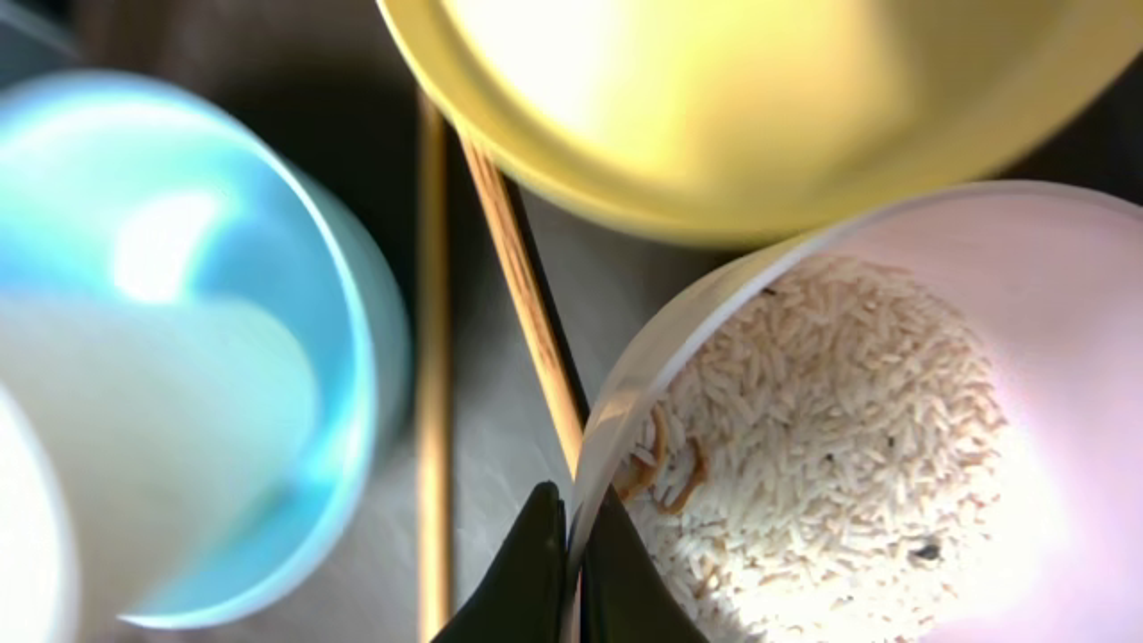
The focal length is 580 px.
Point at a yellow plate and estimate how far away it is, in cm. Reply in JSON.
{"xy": [720, 122], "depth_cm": 14.9}
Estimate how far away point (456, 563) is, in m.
0.173
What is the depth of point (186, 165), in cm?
15.0
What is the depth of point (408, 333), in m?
0.169
